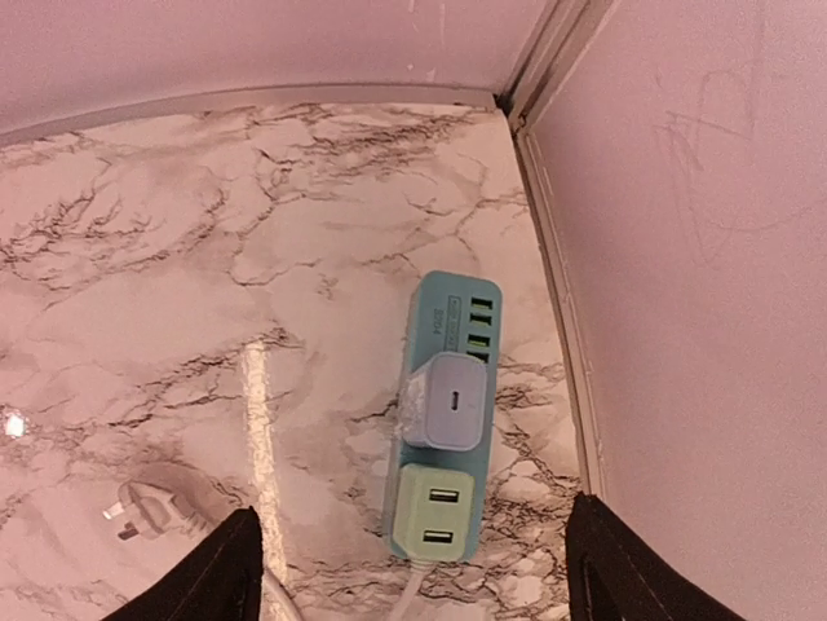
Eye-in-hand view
Operator: Direction in the image for moving the plug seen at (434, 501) to the teal power strip? Answer up or down.
Robot: up
Operator: Along the image's horizontal axis, which side of the teal power strip do the jaws fall on?
Robot: left
Operator: Does the gripper move toward the plug when it travels right? Yes or no?
Robot: yes
